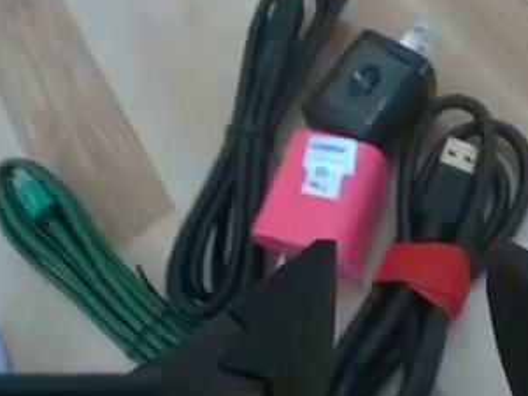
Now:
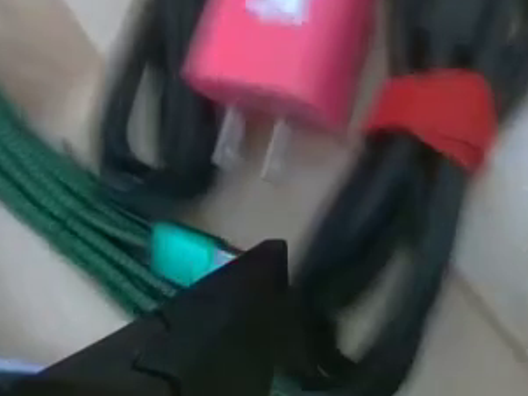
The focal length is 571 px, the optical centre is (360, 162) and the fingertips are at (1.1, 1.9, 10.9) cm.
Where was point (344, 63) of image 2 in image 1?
[364, 230]
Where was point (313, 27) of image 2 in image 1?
[345, 205]
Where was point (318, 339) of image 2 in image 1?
out of view
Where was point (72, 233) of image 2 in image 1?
[147, 344]
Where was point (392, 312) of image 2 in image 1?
out of view
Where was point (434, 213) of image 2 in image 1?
[424, 346]
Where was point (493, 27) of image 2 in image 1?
[471, 210]
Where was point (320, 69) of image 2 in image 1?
[348, 235]
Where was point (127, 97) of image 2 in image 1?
[201, 241]
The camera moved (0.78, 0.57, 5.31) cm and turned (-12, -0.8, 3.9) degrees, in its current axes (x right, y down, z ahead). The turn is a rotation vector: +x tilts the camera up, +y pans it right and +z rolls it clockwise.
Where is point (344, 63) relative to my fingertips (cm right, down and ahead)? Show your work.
Same point in image 1: (364, 230)
Lens distortion: small
With the camera's turn undone = (364, 230) rotated by (12, 0.8, -3.9) degrees = (373, 109)
Parallax in y = 109 - 63 = 46 px
Pixels from centre = 109 - 162 = -53 px
Depth = (focal length * move down - pixels from centre * move ahead) / parallax = (571 * 0.57 - (-53) * 5.31) / 46 = (325.47 - (-281.43)) / 46 = 606.9 / 46 = 13.2 cm
Right of the camera = (x - centre x) * depth / focal length = (344 - 360) * 13.2 / 571 = -0.4 cm
Down from the camera = (y - centre y) * depth / focal length = (63 - 162) * 13.2 / 571 = -2.3 cm
From the fingertips = (right, down, depth) - fingertips = (-0.4, -2.3, 13.2) - (1.1, 1.9, 10.9) = (-1.5, -4.2, 2.3) cm
Between the fingers? no
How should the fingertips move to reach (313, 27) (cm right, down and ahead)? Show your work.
Same point in image 1: (345, 205)
Lens distortion: small
With the camera's turn undone = (345, 205) rotated by (12, 0.8, -3.9) degrees = (352, 86)
Parallax in y = 86 - 27 = 59 px
Pixels from centre = 86 - 162 = -76 px
Depth = (focal length * move down - pixels from centre * move ahead) / parallax = (571 * 0.57 - (-76) * 5.31) / 59 = (325.47 - (-403.56)) / 59 = 729.03 / 59 = 12.4 cm
Right of the camera = (x - centre x) * depth / focal length = (313 - 360) * 12.4 / 571 = -1.0 cm
Down from the camera = (y - centre y) * depth / focal length = (27 - 162) * 12.4 / 571 = -2.9 cm
From the fingertips = (right, down, depth) - fingertips = (-1.0, -2.9, 12.4) - (1.1, 1.9, 10.9) = (-2.1, -4.8, 1.5) cm
Between the fingers? no
